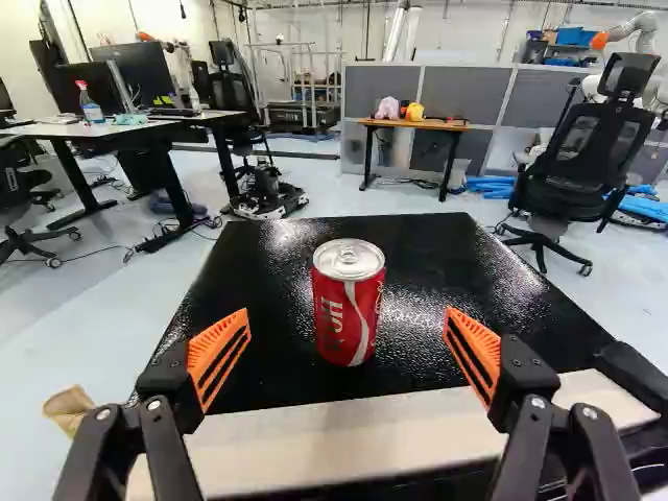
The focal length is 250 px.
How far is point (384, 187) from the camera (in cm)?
291.9
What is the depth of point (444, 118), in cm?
260.7
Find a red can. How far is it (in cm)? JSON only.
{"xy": [349, 265], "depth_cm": 18.5}
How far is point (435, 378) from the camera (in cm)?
22.2
